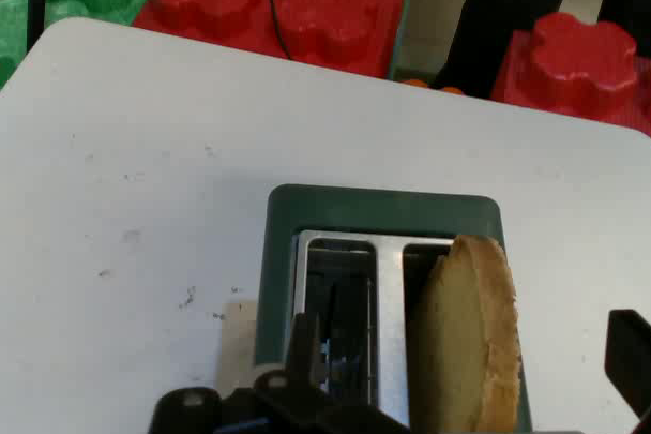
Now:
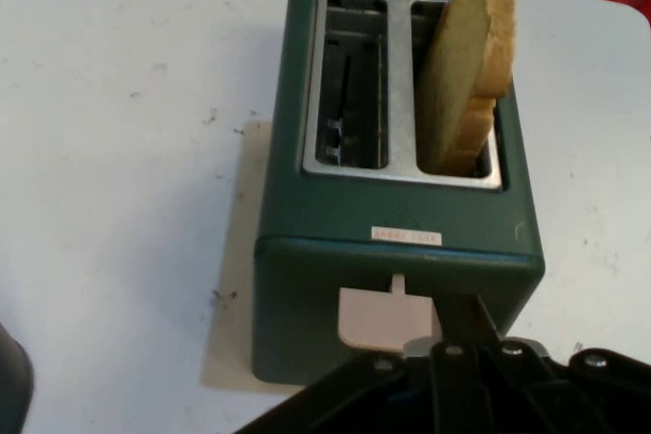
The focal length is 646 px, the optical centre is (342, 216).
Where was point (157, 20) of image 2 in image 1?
[133, 175]
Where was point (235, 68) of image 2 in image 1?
[215, 231]
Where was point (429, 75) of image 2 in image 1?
[424, 324]
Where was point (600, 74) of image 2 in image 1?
[609, 222]
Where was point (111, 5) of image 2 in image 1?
[83, 158]
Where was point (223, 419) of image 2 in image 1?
out of view
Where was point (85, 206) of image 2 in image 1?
[48, 426]
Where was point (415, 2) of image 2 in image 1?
[407, 245]
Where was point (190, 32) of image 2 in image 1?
[167, 188]
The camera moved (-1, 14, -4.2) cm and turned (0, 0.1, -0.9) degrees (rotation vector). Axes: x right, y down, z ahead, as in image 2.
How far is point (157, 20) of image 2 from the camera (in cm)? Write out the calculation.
In image 1: (133, 175)
Lens distortion: small
With the camera's turn undone = (133, 175) rotated by (0, -0.1, 0.9) degrees = (132, 172)
Parallax in y = 172 − 20 = 152 px
Pixels from centre = 172 − 216 = -44 px
Depth = (focal length × move down − pixels from centre × move ahead) / parallax = (646 × 14 − (-44) × (-4.2)) / 152 = (9044 − 184.8) / 152 = 8859.2 / 152 = 58.3 cm
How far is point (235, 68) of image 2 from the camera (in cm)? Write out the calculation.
In image 1: (215, 231)
Lens distortion: small
With the camera's turn undone = (215, 231) rotated by (0, -0.1, 0.9) degrees = (214, 229)
Parallax in y = 229 − 68 = 161 px
Pixels from centre = 229 − 216 = 13 px
Depth = (focal length × move down − pixels from centre × move ahead) / parallax = (646 × 14 − 13 × (-4.2)) / 161 = (9044 − (-54.6)) / 161 = 9098.6 / 161 = 56.5 cm
